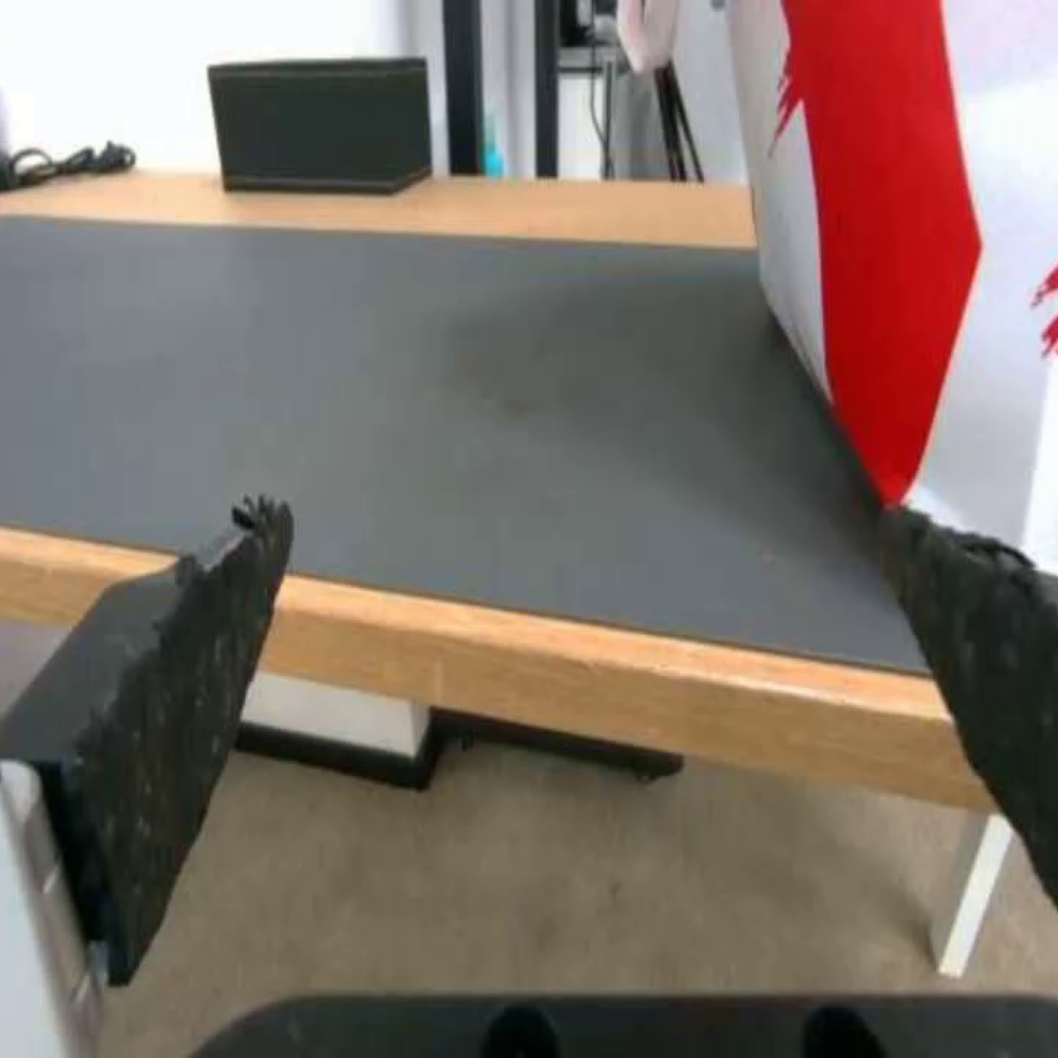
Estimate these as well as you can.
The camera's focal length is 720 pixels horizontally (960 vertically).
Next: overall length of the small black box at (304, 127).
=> 225 mm.
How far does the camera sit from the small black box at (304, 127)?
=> 742 mm.
